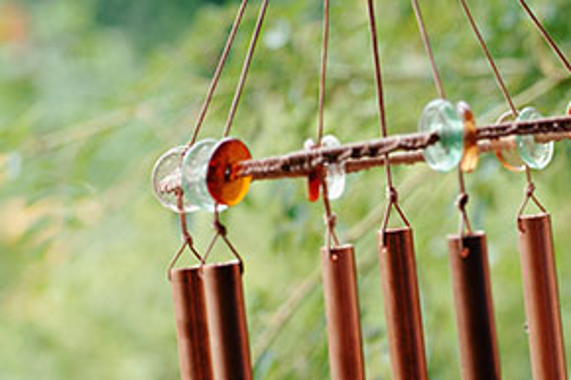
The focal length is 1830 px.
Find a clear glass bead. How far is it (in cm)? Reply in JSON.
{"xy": [199, 176], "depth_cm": 75.3}
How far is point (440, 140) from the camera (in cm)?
72.3
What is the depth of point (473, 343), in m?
0.741
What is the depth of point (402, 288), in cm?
74.4
